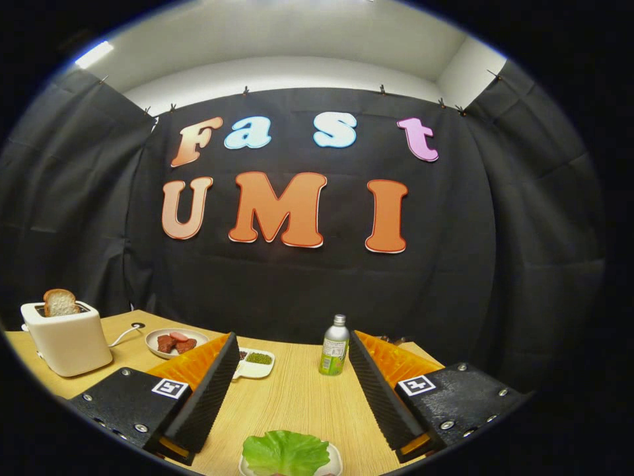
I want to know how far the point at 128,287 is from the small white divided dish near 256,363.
0.934m
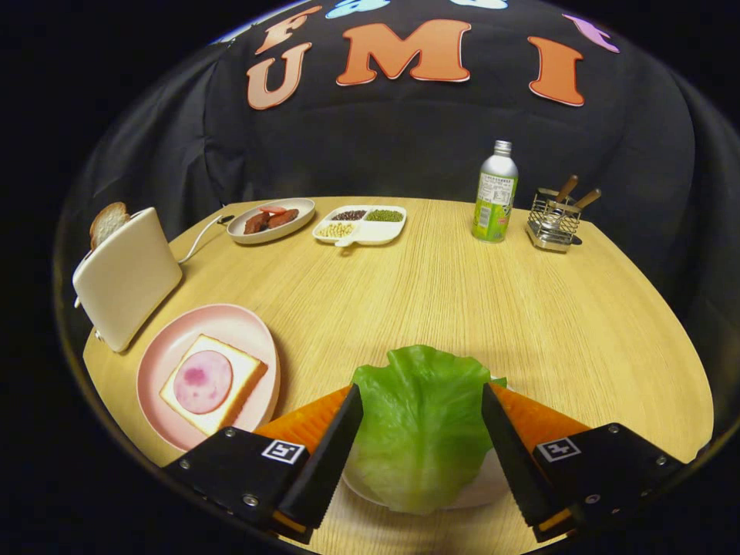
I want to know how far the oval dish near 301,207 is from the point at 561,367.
0.608m
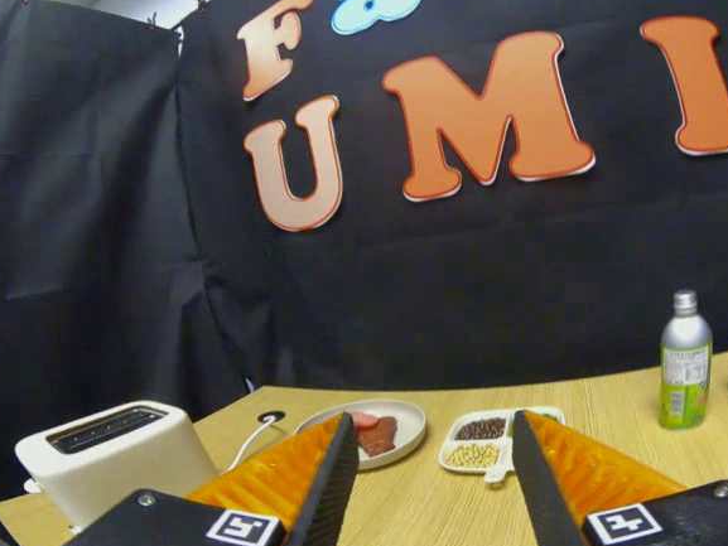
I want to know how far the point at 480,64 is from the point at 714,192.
0.516m
